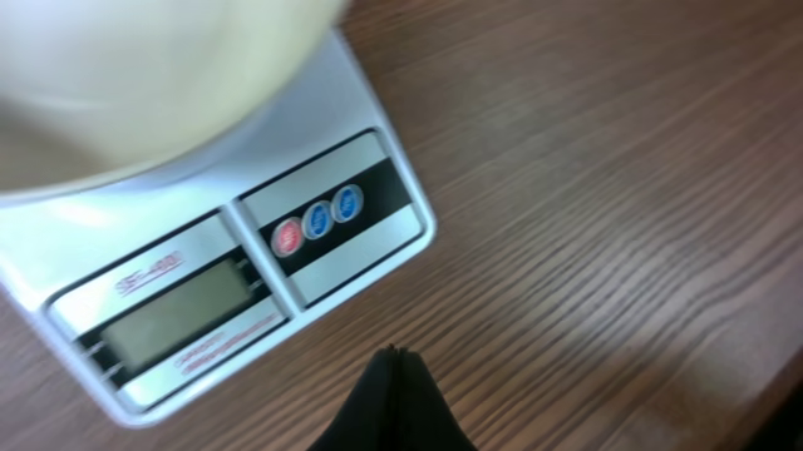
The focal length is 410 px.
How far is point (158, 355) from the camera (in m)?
0.154
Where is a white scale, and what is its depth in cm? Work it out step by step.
Position in the image: (166, 277)
Endpoints: (42, 335), (400, 147)
Size in pixels = sqrt((400 - 42)^2 + (335 - 147)^2) = 404 px
Actual size ≈ 15.1 cm
Distance = focal length * actual size / size in pixels = 410 * 15.1 / 404 = 15.3 cm
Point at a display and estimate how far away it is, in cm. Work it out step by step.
Position in the image: (148, 331)
Endpoints: (164, 295), (190, 335)
Size in pixels = sqrt((190 - 164)^2 + (335 - 295)^2) = 48 px
Actual size ≈ 1.8 cm
Distance = focal length * actual size / size in pixels = 410 * 1.8 / 48 = 15.4 cm
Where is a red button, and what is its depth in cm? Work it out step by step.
Position in the image: (289, 233)
Endpoints: (283, 222), (290, 254)
Size in pixels = sqrt((290 - 283)^2 + (254 - 222)^2) = 33 px
Actual size ≈ 1.4 cm
Distance = focal length * actual size / size in pixels = 410 * 1.4 / 33 = 17.4 cm
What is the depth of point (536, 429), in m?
0.227
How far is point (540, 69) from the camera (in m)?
0.233
